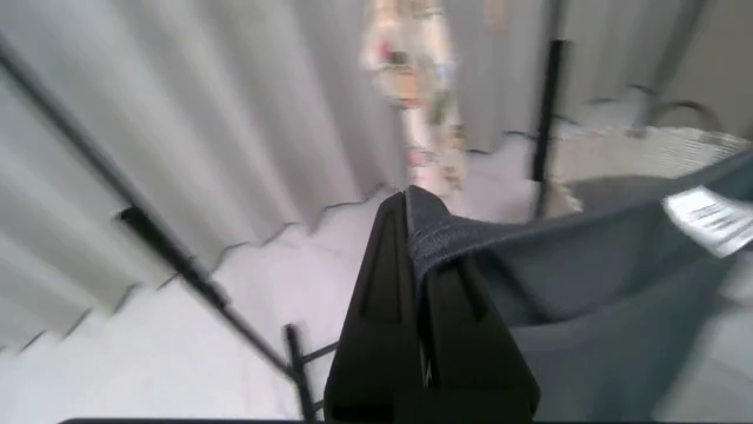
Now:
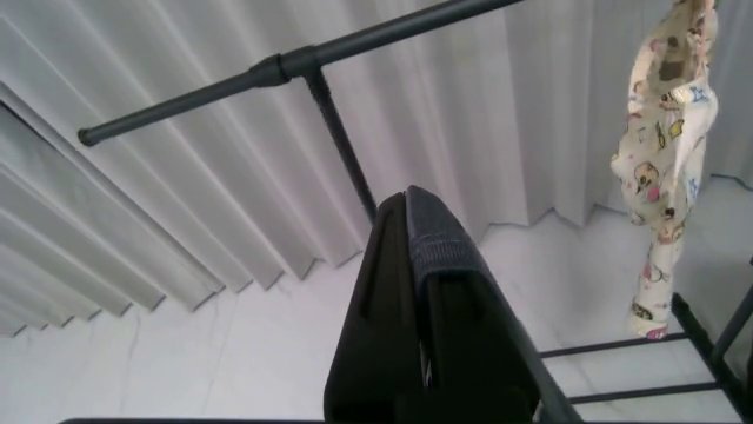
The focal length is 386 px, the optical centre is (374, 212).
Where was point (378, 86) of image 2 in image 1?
[151, 55]
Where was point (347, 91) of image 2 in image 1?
[112, 62]
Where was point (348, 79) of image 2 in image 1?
[109, 46]
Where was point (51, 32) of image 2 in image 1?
out of view
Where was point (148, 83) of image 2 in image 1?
out of view
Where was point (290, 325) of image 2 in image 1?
[99, 373]
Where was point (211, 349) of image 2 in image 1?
out of view
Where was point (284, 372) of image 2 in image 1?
out of view
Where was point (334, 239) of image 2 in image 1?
[148, 255]
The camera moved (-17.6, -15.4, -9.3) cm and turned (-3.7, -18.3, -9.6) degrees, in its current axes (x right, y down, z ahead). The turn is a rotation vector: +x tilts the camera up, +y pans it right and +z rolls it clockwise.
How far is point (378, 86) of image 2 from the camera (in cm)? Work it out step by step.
Match in image 1: (151, 55)
Lens distortion: small
With the camera's turn undone = (151, 55) rotated by (3.7, 18.3, 9.6) degrees = (317, 21)
Parallax in y = 21 - 86 = -65 px
Pixels from centre = 21 - 212 = -191 px
Depth = (focal length · move down - pixels from centre · move ahead) / parallax = (386 · (-15.4) - (-191) · (-9.3)) / (-65) = (-5944.4 - 1776.3) / (-65) = -7720.7 / (-65) = 118.8 cm
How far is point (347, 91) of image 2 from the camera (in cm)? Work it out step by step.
Match in image 1: (112, 62)
Lens distortion: small
With the camera's turn undone = (112, 62) rotated by (3.7, 18.3, 9.6) degrees = (285, 27)
Parallax in y = 27 - 91 = -64 px
Pixels from centre = 27 - 212 = -185 px
Depth = (focal length · move down - pixels from centre · move ahead) / parallax = (386 · (-15.4) - (-185) · (-9.3)) / (-64) = (-5944.4 - 1720.5) / (-64) = -7664.9 / (-64) = 119.8 cm
